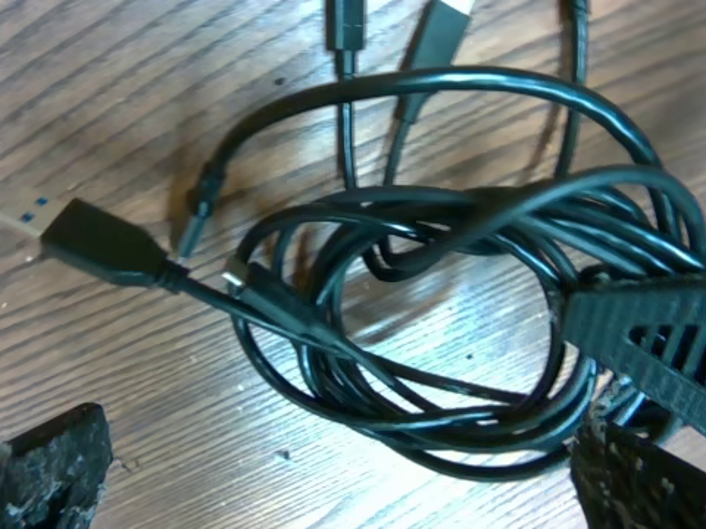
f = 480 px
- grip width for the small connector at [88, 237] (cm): 1.6
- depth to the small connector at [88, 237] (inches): 5.0
